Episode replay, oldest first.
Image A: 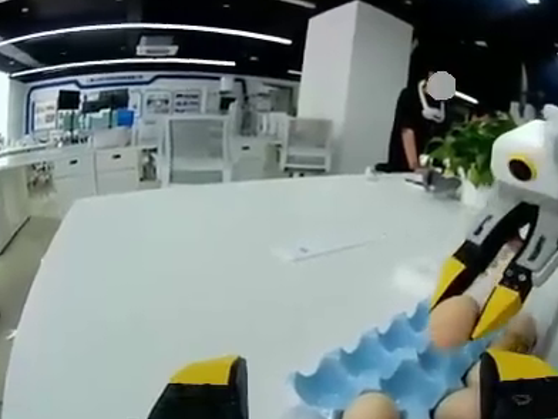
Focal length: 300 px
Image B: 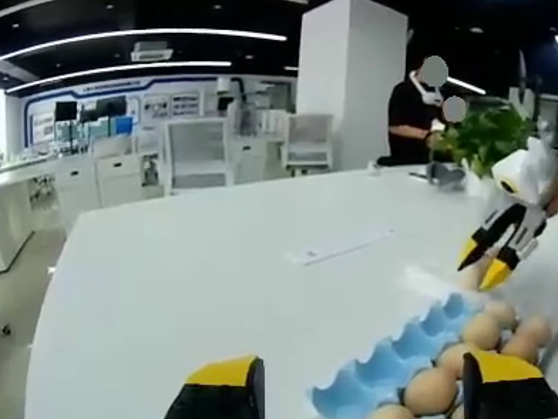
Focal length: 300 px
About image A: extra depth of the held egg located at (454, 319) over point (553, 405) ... 0.14 meters
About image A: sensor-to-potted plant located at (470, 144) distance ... 0.80 meters
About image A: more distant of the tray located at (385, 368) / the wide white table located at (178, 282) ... the wide white table
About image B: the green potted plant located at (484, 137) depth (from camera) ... 0.74 meters
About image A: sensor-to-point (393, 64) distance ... 3.32 meters
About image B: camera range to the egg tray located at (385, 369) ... 0.24 meters
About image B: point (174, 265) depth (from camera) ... 0.51 meters
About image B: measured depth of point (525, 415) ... 0.05 meters
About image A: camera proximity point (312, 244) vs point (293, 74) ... point (312, 244)
